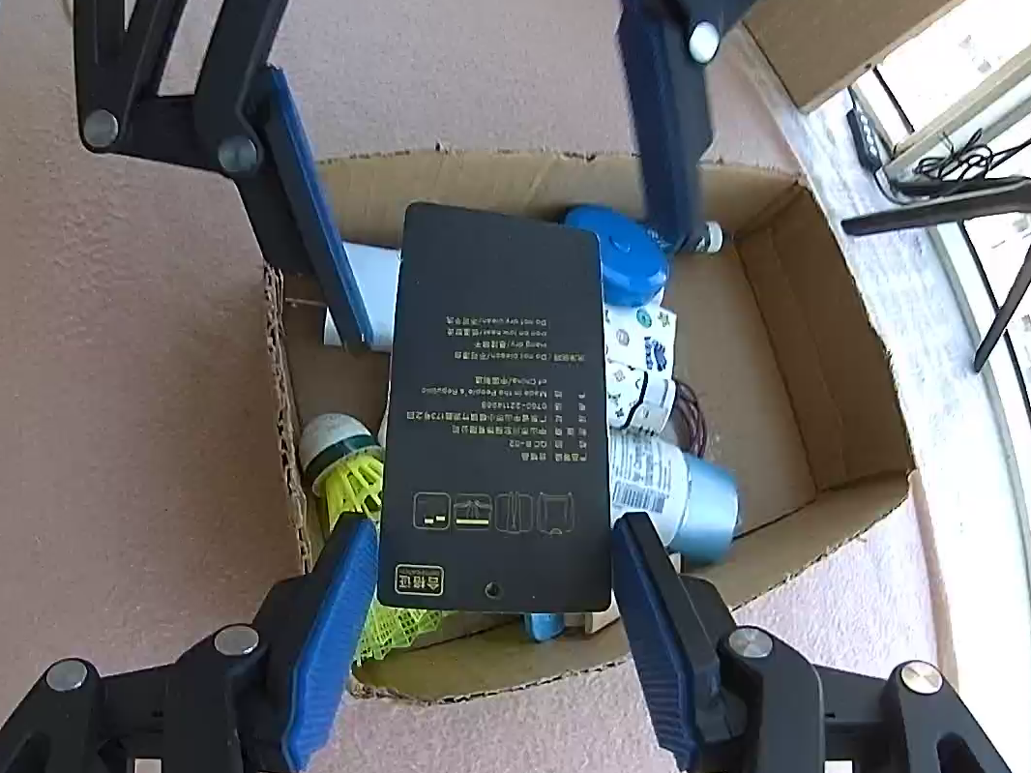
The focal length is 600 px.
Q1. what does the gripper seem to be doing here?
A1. picking or placing a black tag

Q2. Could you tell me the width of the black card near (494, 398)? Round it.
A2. About 0.05 m, judging by the image.

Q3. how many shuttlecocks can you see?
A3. just one

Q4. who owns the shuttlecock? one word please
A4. unknown

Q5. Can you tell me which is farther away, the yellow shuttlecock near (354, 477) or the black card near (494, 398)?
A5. The yellow shuttlecock is further away.

